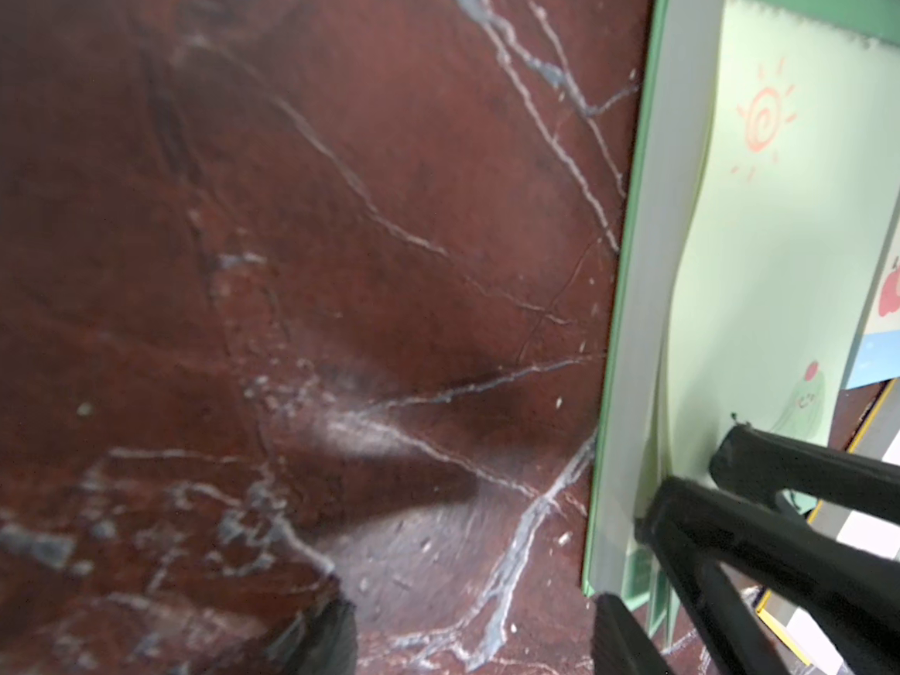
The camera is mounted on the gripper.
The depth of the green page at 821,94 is 4.3 inches.
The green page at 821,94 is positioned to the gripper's right.
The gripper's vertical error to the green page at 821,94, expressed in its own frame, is 3.1 inches up.
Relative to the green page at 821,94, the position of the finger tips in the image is lower.
